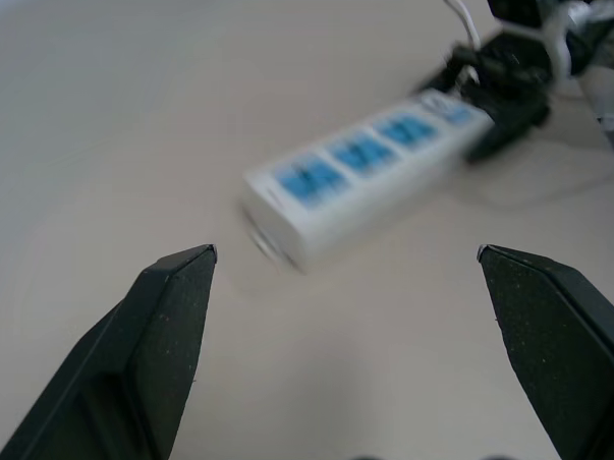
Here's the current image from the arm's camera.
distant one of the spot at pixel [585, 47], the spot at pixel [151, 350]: The spot at pixel [585, 47]
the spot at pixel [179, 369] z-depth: 7.7 centimetres
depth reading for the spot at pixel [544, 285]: 7.6 centimetres
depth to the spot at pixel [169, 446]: 7.2 centimetres
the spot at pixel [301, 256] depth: 23.2 centimetres
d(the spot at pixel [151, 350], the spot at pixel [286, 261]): 17.7 centimetres
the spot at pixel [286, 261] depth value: 24.1 centimetres
